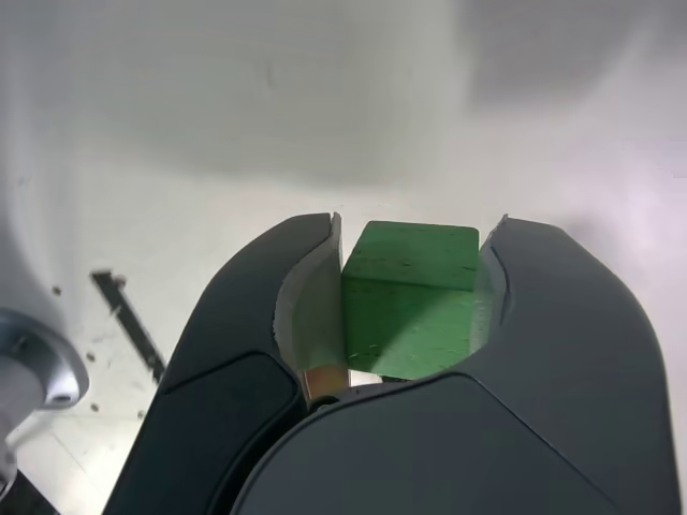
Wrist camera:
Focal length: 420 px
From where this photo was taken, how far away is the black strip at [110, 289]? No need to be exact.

301 millimeters

